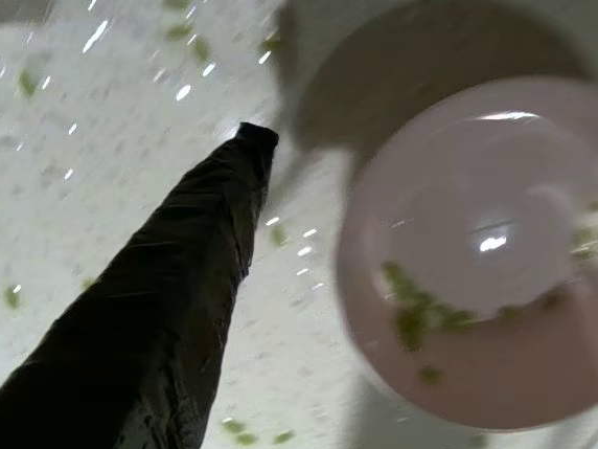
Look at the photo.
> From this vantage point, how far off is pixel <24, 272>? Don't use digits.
Two hundred seventy-two millimetres.
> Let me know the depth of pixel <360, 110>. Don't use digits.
Two hundred forty-six millimetres.
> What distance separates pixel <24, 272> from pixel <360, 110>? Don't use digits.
One hundred thirty-eight millimetres.
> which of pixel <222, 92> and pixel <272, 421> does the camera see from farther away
Pixel <272, 421>.
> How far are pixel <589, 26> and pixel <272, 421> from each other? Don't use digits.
One hundred ninety-seven millimetres.
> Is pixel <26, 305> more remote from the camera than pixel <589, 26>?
Yes.
